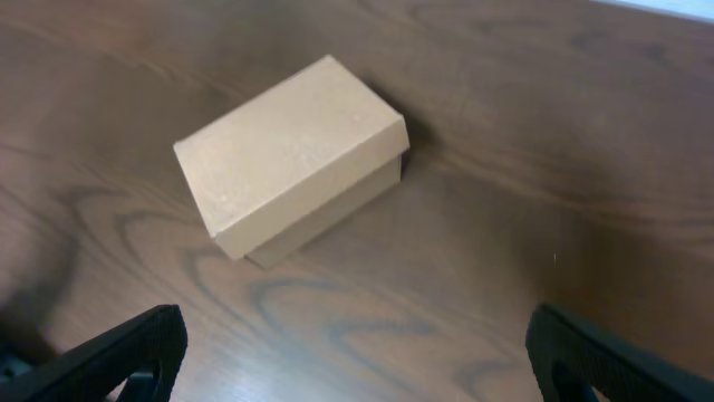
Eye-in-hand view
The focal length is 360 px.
Prompt: How far left/right must the TCP travel to sit in line with the box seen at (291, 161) in mm? Roughly is fine.
Response: Left: 57 millimeters

Prompt: How far does the arm still need to advance before the fingertips are even with the box in mm? Roughly is fine.
Response: 236 millimeters

